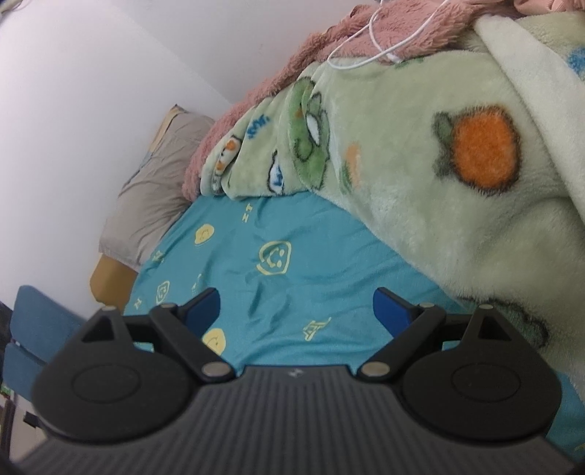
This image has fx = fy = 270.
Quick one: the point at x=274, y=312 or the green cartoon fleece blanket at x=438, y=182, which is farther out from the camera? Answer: the point at x=274, y=312
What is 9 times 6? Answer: 54
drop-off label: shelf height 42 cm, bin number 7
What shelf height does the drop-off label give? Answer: The label gives a shelf height of 42 cm.
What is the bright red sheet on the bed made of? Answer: The sheet is blue, not red.
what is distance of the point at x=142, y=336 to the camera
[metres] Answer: 0.079 m
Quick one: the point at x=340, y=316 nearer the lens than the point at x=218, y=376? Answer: no
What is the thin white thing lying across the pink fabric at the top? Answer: It looks like a cable or cord.
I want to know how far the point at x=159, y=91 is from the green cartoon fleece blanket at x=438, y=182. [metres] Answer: 1.275 m
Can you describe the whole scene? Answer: A bed with a blue patterned sheet is seen at a tilt, with a pale green cartoon fleece blanket and some pink fluffy fabric pushed to one side. A greyish pillow lies at the far end near a plain pale wall. Black gripper fingers reach in from the bottom of the view.
